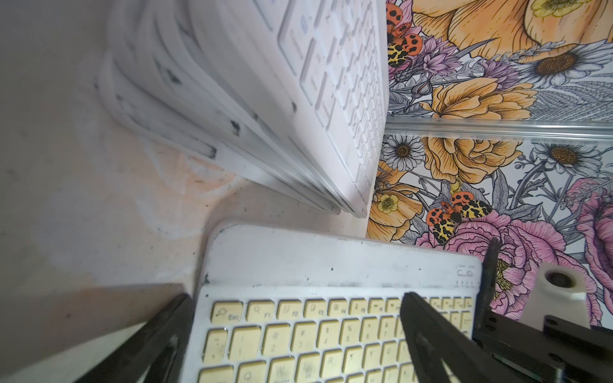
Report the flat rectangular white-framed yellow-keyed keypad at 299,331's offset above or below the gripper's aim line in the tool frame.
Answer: Go 3.1 cm down.
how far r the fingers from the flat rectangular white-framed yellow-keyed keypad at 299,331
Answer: 3.2 cm from the fingertips.
